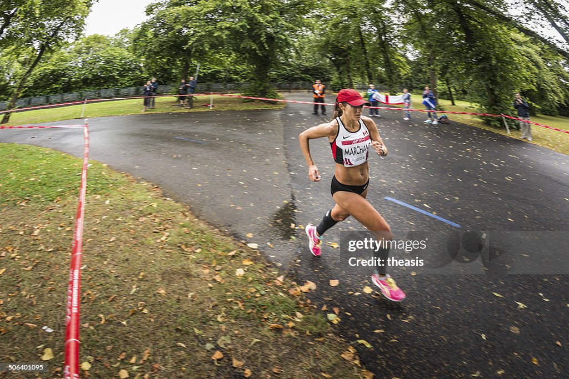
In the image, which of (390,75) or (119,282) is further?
(390,75)

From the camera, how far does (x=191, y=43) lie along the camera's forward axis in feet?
63.1

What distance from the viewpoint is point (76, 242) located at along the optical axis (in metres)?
3.84

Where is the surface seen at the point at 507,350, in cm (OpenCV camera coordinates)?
(231, 168, 375)

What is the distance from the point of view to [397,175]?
9219mm

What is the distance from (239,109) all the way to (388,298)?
704 inches

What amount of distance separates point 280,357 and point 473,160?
32.7 feet

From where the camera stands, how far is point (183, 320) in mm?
3994

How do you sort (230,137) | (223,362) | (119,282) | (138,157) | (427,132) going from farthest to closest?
(427,132)
(230,137)
(138,157)
(119,282)
(223,362)

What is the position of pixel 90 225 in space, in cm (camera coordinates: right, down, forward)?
(-313, 58, 583)

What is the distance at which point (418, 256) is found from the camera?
5.53 m

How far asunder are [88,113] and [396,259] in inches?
802

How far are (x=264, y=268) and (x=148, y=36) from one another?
20.7 meters

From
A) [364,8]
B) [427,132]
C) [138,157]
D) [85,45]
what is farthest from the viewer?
[85,45]

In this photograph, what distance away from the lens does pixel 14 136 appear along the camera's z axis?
13273 mm

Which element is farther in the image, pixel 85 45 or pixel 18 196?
pixel 85 45

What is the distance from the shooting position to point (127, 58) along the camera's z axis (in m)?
34.1

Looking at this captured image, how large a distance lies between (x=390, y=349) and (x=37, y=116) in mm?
24791

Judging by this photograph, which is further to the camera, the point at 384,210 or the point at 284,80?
the point at 284,80

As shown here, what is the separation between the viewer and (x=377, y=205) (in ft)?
23.7

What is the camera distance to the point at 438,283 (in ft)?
16.0

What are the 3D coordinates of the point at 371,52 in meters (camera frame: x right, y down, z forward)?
(6.67, -10.53, 27.72)

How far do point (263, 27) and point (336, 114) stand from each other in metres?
17.2
